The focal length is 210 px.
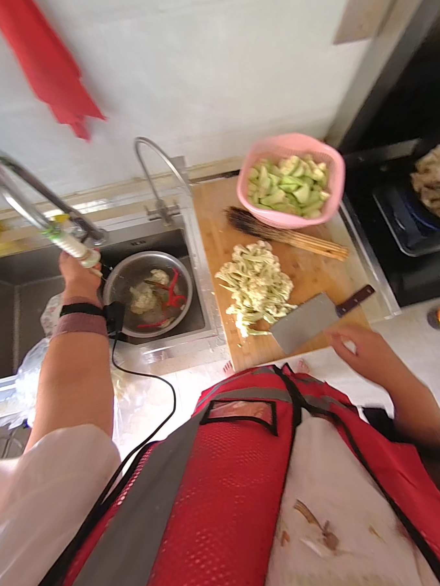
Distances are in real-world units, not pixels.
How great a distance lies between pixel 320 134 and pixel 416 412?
2.411 feet

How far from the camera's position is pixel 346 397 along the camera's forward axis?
0.485 m

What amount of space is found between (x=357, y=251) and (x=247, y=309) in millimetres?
393

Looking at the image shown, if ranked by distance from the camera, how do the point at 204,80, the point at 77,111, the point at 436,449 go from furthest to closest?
the point at 204,80, the point at 77,111, the point at 436,449

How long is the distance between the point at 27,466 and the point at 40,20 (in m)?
0.603

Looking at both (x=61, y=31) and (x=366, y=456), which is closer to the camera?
(x=366, y=456)

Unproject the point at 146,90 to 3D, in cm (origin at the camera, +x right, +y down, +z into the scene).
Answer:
(-16.0, -44.3, 46.1)

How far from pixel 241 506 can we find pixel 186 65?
72.8 centimetres

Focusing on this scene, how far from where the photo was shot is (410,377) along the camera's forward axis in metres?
0.327

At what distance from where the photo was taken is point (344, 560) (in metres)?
0.134

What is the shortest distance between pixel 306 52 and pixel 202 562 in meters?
0.832

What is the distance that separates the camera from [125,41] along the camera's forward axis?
38.6 centimetres

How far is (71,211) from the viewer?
555mm

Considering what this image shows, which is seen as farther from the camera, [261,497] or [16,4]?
[16,4]

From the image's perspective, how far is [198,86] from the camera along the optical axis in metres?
0.495

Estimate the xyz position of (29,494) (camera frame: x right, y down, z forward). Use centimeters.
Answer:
(-16.4, 17.4, 18.2)

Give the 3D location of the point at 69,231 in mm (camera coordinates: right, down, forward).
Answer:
(-421, -173, 590)

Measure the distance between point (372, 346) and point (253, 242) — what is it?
41.5cm

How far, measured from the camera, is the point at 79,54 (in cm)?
37.4

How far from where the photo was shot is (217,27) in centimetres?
42.1

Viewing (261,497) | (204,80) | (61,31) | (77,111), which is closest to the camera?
(261,497)

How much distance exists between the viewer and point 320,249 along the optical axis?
1.961 feet
